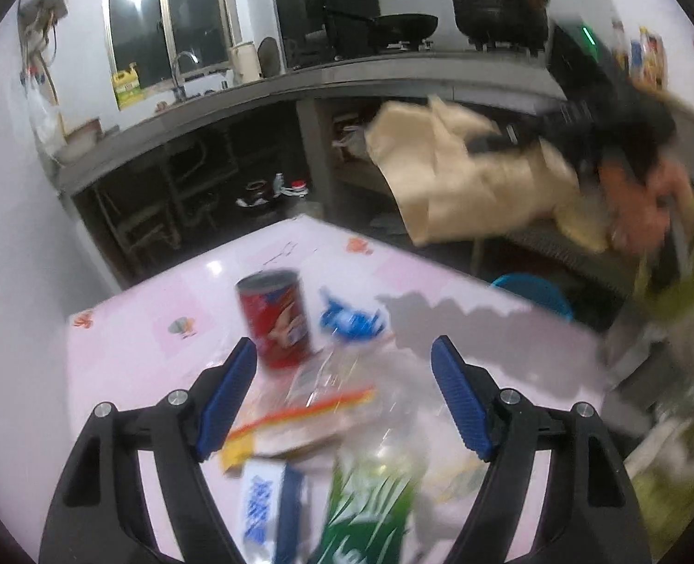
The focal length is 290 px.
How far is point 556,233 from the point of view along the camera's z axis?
58.3 cm

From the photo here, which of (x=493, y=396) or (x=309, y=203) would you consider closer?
(x=493, y=396)

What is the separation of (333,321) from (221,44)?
186.6 cm

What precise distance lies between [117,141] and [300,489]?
1.118 meters

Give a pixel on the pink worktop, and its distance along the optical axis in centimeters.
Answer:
[135,344], 33.8 centimeters

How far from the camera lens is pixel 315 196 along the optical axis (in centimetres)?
123.3

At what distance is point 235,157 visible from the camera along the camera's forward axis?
127.2cm

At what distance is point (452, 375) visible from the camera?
9.8cm

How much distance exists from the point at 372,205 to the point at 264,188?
51.3 cm

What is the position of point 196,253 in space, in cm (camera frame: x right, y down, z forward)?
(-84.2, -14.9, 142.6)

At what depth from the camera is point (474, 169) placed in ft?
0.606

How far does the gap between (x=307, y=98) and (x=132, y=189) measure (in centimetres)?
100.6

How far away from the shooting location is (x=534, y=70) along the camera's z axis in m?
0.327

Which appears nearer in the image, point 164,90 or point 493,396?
point 493,396

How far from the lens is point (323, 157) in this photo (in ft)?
3.432

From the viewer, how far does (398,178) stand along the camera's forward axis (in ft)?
0.726

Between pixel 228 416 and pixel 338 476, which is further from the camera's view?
pixel 338 476

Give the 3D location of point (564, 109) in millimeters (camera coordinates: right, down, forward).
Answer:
(142, -109, 117)
